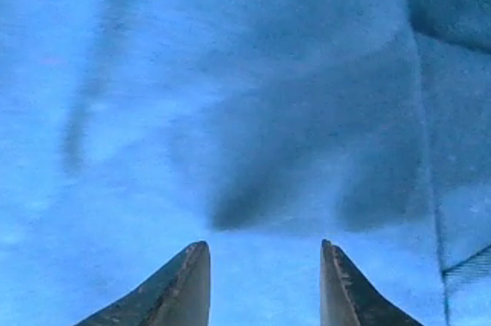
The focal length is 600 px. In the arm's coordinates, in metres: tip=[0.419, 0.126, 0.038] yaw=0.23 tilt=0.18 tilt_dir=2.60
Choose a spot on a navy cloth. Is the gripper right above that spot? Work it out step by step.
Navy cloth: pixel (395, 40)
Spot straight below the gripper: (271, 213)
Gap right in the image ≈ 0.027 m
Gap up in the image ≈ 0.051 m
Image right, in the arm's axes = (cos(yaw), sin(yaw)) = (cos(0.23), sin(0.23)) = (0.974, 0.228)
Image up, in the arm's axes = (-sin(yaw), cos(yaw)) = (-0.228, 0.974)
Move = gap right × image right + gap up × image up = 0.027 × (0.974, 0.228) + 0.051 × (-0.228, 0.974) = (0.015, 0.056) m
New position = tip + move = (0.419, 0.126) + (0.015, 0.056) = (0.434, 0.182) m
Length of the move = √(0.015² + 0.056²) = 0.058 m
Lined up (within 0.02 m)? 0.058 ≥ 0.02, so no
